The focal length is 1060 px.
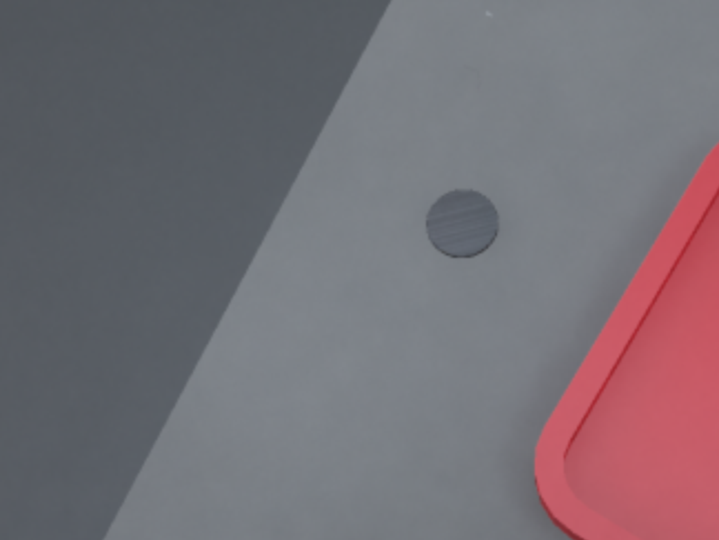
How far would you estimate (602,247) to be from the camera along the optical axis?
0.959 feet

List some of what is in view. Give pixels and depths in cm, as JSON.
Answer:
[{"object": "coin", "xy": [462, 223], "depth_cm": 30.0}]

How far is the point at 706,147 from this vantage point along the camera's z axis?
29.8cm

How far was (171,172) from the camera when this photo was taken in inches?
12.73

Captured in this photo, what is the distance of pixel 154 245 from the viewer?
0.316 meters

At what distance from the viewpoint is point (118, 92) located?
1.104 feet

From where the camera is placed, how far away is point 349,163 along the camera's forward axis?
31.4cm

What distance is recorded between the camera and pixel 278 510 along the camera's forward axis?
282 millimetres

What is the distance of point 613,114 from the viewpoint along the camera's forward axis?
1.004 ft
